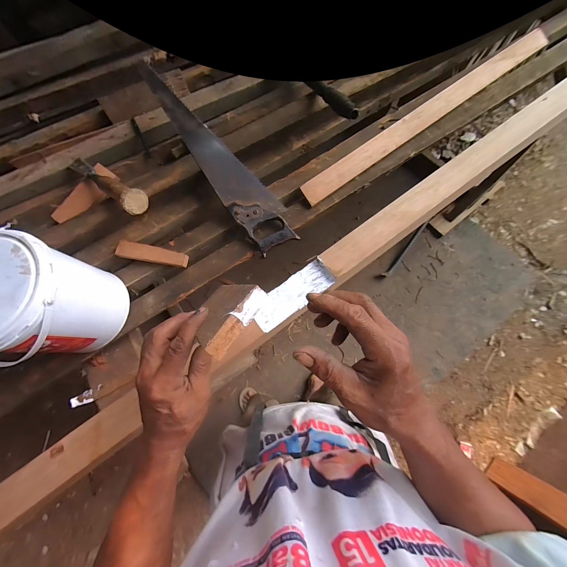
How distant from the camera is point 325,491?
0.873 ft

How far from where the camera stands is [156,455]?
26.8 cm

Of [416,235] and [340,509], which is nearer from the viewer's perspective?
[340,509]

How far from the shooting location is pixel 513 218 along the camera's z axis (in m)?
1.403

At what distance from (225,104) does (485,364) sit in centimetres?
155.6

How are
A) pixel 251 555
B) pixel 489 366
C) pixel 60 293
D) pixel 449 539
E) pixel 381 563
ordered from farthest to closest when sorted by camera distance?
pixel 489 366, pixel 60 293, pixel 449 539, pixel 251 555, pixel 381 563

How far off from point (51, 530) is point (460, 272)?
2.231 metres

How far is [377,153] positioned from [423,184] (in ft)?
0.539

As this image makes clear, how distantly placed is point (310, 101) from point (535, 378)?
1562 millimetres

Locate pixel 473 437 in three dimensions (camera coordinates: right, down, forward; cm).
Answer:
(86.4, 70.1, 114.4)

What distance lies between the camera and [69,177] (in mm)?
592

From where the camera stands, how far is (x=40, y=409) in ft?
3.731

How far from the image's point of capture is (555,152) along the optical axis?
1491 millimetres

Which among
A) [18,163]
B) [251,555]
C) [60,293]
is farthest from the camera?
[18,163]

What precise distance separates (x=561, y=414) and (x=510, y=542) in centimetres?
138.6

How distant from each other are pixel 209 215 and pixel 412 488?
594 millimetres

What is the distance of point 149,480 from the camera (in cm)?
26.5

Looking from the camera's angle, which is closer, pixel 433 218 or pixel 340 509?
pixel 340 509

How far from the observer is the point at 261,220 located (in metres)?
0.549

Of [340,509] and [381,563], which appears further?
[340,509]

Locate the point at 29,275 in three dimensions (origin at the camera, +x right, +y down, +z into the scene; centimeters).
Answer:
(-35.5, -1.1, 35.2)

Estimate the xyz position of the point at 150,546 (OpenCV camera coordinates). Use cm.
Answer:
(-14.1, 27.9, 26.8)

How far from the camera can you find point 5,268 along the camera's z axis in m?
0.350
